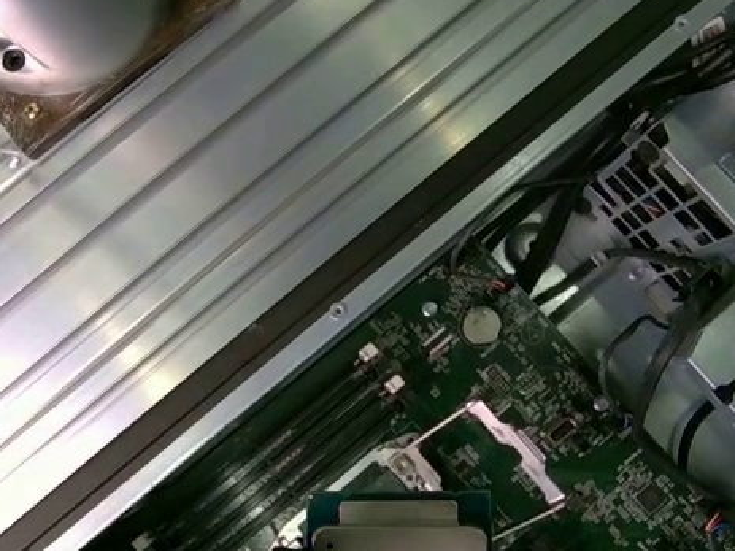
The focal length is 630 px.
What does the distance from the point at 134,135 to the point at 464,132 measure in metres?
0.20

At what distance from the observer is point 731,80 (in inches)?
9.62

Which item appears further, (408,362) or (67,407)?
(67,407)

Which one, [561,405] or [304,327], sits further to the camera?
[561,405]

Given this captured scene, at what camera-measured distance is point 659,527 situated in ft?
1.03

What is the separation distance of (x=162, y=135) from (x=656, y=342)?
0.30m

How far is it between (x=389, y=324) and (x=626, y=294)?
0.13 metres

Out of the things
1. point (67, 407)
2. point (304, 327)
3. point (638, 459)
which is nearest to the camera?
point (304, 327)

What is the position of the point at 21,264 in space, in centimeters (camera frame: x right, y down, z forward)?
(-20.5, -0.7, 36.6)

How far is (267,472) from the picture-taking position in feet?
1.05

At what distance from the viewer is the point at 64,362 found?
1.177 ft

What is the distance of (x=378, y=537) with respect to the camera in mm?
149

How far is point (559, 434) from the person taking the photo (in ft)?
1.02

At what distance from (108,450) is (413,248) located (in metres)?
0.11

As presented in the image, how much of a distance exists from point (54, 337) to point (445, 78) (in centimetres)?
27.7

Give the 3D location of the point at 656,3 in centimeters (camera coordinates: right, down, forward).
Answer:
(8.9, -8.4, 19.9)

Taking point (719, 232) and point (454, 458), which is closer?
point (719, 232)

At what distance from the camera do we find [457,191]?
0.19 metres

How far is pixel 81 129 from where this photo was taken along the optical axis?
0.38 m

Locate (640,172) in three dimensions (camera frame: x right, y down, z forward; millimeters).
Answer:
(124, -47, 291)

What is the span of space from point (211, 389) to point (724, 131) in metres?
0.23

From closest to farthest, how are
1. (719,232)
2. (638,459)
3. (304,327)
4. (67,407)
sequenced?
(304,327) → (719,232) → (638,459) → (67,407)

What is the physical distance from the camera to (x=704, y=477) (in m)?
0.33
